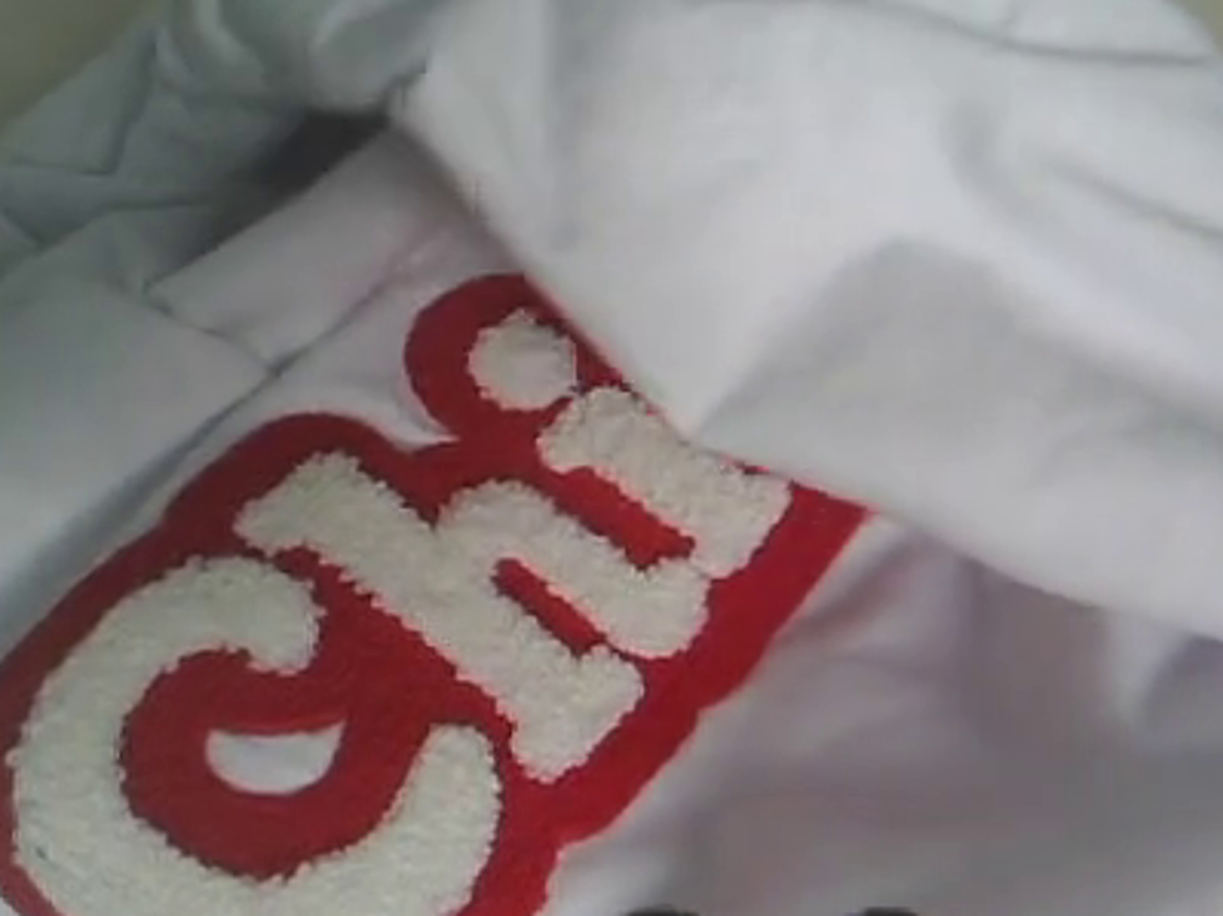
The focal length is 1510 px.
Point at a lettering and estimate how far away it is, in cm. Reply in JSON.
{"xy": [357, 709], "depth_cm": 21.9}
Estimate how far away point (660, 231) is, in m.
0.221
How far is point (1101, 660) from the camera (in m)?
0.236
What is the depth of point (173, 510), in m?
0.233
